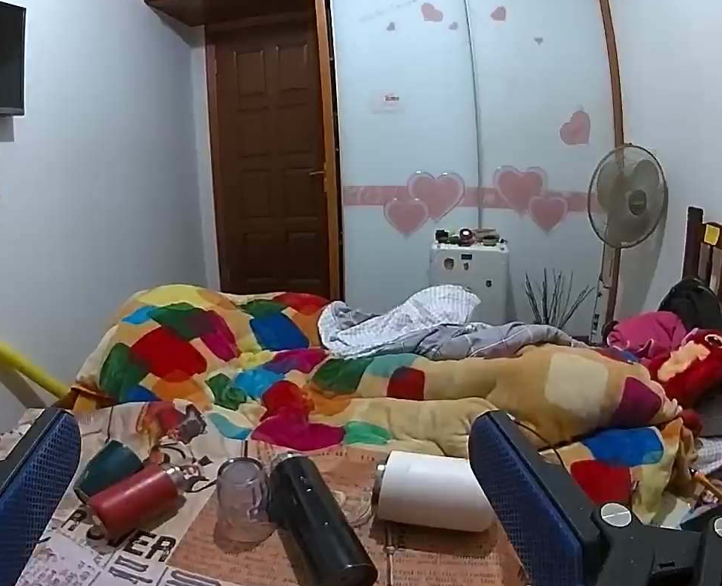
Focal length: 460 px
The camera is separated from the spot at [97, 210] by 1.9 m.
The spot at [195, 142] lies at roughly 2.9 m from the camera.
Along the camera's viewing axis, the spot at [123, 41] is 2.0 m out.
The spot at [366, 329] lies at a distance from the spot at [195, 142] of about 2.3 m.
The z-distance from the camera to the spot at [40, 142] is 1.4 m.
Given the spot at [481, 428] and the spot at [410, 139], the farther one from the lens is the spot at [410, 139].
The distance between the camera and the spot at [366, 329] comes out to 1.3 m.
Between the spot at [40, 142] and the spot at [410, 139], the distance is 1.7 m.
